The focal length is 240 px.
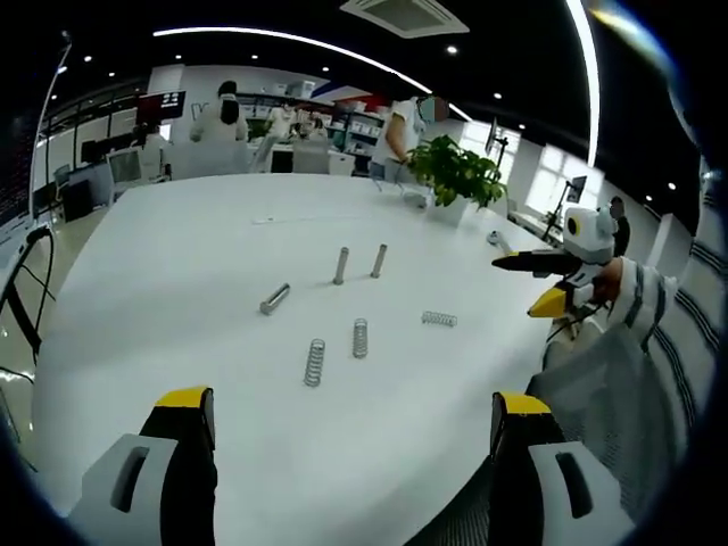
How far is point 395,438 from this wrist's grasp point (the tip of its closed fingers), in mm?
113

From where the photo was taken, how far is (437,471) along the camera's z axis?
0.524 ft

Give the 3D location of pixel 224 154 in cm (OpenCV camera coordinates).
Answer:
(-69.3, -67.1, 97.7)

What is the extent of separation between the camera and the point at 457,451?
17.9 cm

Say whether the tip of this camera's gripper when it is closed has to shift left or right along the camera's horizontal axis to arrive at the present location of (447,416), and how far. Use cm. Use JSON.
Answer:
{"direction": "right", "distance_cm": 9.0}

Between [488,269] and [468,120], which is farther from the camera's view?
[468,120]

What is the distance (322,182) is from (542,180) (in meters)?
5.71

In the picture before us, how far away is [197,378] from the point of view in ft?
0.60

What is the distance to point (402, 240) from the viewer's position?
23.37 inches

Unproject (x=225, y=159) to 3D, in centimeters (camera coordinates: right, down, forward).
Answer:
(-68.6, -64.1, 99.1)

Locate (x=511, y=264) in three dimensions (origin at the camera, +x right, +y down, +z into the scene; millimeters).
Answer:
(243, -31, 328)

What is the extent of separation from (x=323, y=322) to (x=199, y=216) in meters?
0.44

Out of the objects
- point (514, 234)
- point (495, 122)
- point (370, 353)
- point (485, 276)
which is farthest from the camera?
point (495, 122)

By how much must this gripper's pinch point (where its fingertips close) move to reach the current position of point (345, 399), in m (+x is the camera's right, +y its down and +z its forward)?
(-0.016, 0.053, 0.097)

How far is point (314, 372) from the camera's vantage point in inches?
9.11

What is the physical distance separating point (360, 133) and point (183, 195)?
17.981 ft

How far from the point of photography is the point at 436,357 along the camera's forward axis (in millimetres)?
284

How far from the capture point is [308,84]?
437.3 cm

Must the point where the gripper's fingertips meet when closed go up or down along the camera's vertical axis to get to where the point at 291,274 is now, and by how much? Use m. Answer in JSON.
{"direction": "up", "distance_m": 0.072}

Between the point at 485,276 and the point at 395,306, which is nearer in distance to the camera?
the point at 395,306

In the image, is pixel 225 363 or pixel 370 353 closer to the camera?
pixel 225 363

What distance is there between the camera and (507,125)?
164.12 inches

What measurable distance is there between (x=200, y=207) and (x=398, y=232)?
54.9cm

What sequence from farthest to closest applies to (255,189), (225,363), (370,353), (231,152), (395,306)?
(231,152) → (255,189) → (395,306) → (370,353) → (225,363)

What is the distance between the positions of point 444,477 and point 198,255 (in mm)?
460

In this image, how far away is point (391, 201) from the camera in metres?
0.96

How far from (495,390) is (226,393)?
0.31m
